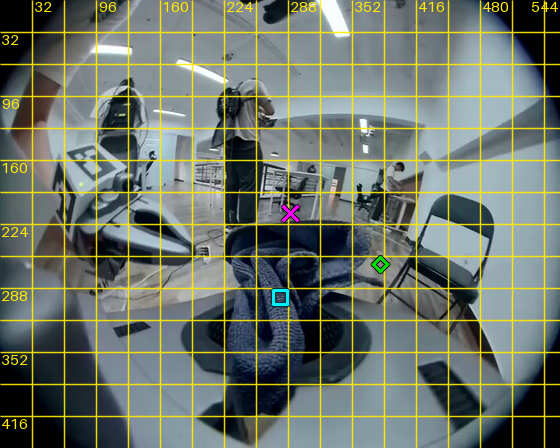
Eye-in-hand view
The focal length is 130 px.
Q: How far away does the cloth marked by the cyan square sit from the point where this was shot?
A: Approximately 0.07 m
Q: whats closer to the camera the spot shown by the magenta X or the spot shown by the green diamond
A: The spot shown by the green diamond
